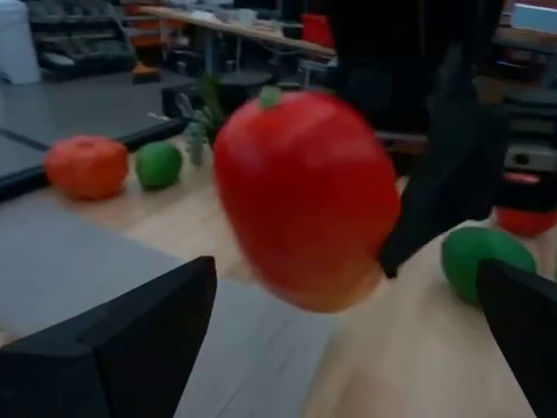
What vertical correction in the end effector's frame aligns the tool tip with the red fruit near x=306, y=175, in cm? up 2.9
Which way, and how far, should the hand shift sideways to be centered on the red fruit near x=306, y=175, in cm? left 1.4
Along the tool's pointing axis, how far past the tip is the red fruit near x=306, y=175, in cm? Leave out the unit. 0.7
